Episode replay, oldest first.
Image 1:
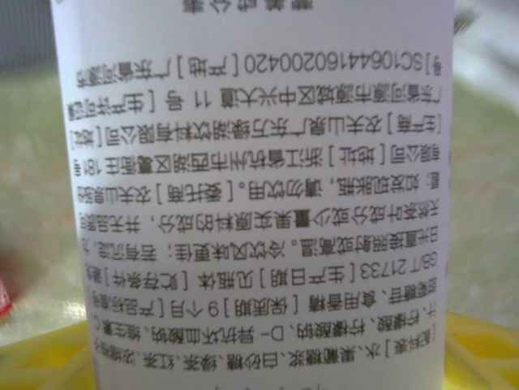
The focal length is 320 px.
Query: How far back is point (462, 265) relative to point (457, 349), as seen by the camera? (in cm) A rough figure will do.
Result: The gap is 23 cm.
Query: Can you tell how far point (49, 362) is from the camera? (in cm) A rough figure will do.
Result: Roughly 7 cm from the viewpoint.
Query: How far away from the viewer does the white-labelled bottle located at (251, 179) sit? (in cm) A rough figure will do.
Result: 5 cm, roughly.
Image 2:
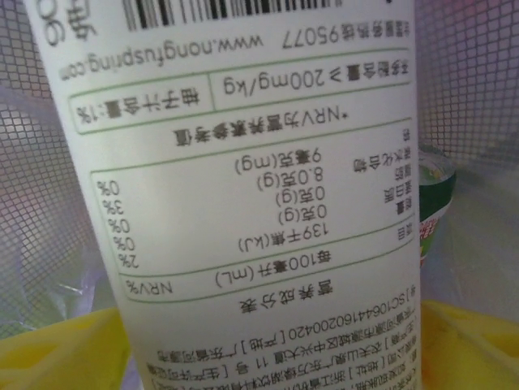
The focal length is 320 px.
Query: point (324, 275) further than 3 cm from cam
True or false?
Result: true
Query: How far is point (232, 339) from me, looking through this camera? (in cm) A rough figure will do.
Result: Roughly 7 cm from the viewpoint.
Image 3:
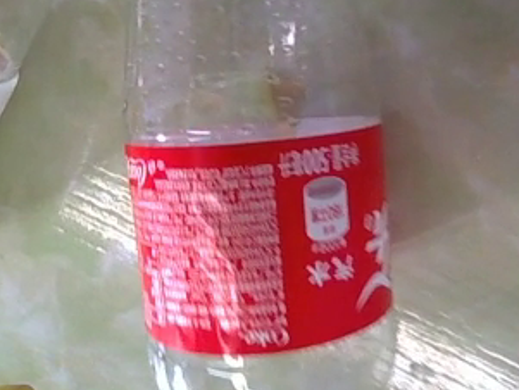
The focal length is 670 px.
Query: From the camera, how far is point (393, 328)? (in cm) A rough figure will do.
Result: It's about 20 cm away.
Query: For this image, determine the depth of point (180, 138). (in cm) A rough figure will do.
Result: 14 cm or so.
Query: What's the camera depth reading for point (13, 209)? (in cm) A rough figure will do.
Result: The camera is 23 cm from point (13, 209).
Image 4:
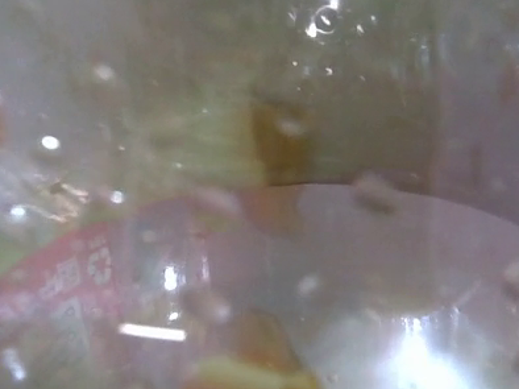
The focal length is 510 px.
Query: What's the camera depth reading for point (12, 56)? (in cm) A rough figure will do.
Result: It's 8 cm away.
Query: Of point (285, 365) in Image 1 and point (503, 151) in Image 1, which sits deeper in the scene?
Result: Point (503, 151) in Image 1 is more distant.
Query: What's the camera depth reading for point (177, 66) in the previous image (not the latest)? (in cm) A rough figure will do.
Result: 20 cm from the camera.
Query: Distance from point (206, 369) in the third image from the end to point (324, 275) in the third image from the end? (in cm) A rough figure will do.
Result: Best guess: 3 cm.
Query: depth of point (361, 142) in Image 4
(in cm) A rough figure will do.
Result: I'd estimate 8 cm.
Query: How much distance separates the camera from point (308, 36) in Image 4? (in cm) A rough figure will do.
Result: It's 8 cm away.
